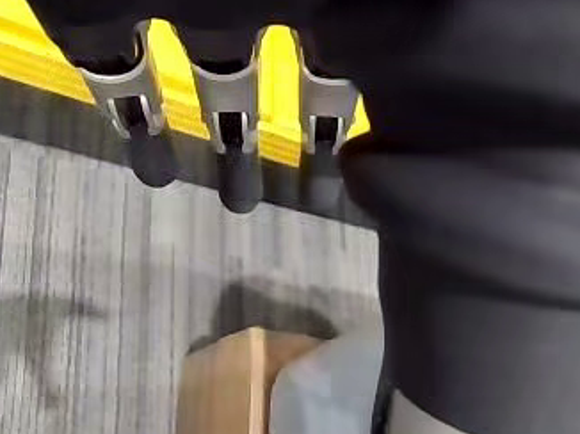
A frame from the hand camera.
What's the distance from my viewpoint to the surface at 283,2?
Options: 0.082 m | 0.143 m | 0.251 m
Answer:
0.082 m
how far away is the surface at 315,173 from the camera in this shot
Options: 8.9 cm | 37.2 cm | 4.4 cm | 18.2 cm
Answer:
18.2 cm
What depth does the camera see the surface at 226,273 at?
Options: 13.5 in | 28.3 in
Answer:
28.3 in
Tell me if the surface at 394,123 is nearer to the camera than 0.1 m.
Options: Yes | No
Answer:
Yes
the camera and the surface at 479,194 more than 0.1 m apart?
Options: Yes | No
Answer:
No
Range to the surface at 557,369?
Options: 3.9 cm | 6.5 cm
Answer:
6.5 cm
